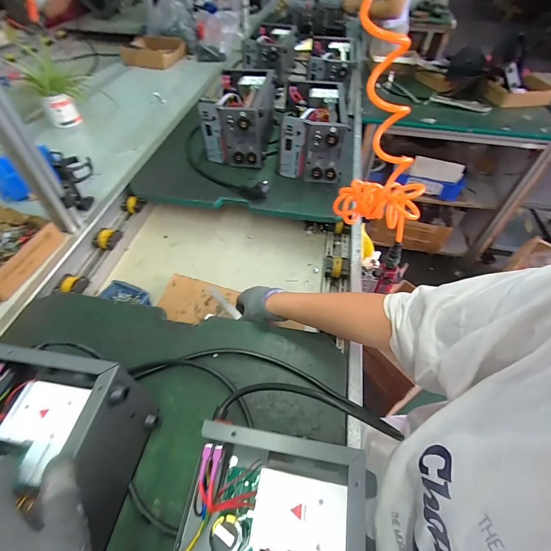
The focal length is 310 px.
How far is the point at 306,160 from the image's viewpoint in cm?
79.9

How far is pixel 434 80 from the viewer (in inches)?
51.70

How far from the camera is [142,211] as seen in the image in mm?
819

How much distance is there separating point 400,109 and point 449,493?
42.2cm

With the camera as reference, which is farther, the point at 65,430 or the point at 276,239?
the point at 276,239

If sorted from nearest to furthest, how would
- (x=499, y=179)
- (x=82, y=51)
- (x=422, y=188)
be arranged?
(x=422, y=188)
(x=499, y=179)
(x=82, y=51)

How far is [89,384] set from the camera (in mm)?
334

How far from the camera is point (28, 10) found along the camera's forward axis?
1.839 metres

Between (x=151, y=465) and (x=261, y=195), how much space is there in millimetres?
595

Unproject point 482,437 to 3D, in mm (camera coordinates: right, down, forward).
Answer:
(163, 127, 244)

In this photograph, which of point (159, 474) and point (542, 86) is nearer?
point (159, 474)

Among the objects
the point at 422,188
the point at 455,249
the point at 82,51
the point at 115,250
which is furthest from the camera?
the point at 82,51

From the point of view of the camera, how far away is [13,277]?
0.579m

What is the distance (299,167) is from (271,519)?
29.36 inches

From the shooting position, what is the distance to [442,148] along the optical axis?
1374 millimetres

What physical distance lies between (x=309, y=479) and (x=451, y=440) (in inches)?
5.16

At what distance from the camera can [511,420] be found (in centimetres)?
22.6

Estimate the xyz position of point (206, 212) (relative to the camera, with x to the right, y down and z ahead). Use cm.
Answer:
(-18.4, -16.7, 82.1)

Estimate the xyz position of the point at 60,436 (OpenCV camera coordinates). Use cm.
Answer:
(-21.0, 15.7, 30.1)

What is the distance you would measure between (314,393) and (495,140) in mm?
1310

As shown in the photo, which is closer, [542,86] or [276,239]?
[276,239]

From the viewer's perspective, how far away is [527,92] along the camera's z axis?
1.228 meters

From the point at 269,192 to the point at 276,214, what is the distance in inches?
2.63
